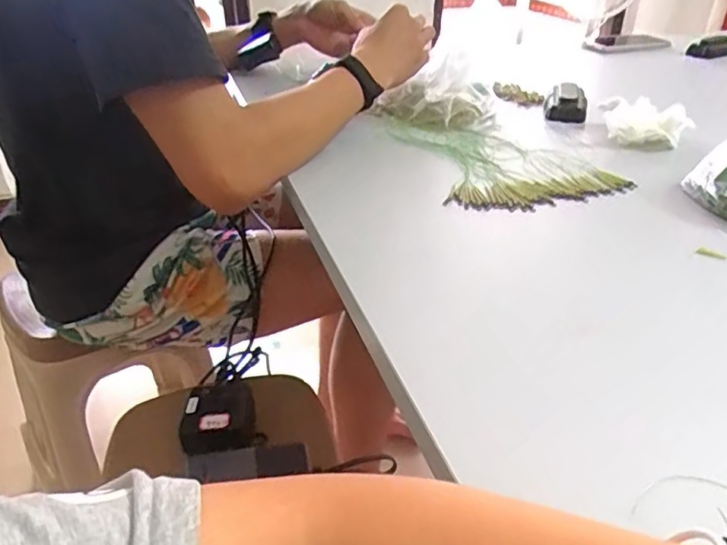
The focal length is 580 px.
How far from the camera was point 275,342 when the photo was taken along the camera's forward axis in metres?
1.457

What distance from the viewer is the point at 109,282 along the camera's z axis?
0.871m

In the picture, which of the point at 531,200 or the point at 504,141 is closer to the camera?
the point at 531,200

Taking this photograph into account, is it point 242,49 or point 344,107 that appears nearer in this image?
point 344,107

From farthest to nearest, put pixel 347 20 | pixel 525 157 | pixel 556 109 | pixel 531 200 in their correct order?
pixel 347 20 → pixel 556 109 → pixel 525 157 → pixel 531 200

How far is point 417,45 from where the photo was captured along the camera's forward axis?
2.562 ft

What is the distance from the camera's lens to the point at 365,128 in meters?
0.730

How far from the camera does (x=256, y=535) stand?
219mm

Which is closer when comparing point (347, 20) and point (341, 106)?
point (341, 106)

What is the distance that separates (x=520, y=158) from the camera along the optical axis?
0.651 meters

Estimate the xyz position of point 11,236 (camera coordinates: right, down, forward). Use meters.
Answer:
(-0.500, -0.051, 0.831)

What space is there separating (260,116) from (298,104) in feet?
0.182

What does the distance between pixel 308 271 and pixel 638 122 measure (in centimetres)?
50.4

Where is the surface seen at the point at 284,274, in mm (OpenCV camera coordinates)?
(-124, 3, 913)

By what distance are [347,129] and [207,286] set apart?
32.1 centimetres

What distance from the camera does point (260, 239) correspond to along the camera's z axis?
922 mm

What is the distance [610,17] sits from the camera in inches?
87.52

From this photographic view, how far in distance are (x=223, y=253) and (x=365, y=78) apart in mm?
350

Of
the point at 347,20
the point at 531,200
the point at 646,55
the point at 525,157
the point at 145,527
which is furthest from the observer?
the point at 646,55

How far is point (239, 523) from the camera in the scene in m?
0.219

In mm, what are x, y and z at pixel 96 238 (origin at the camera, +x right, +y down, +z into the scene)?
(-373, -47, 816)

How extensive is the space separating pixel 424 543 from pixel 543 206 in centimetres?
40.0

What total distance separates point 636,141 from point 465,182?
23.4 cm
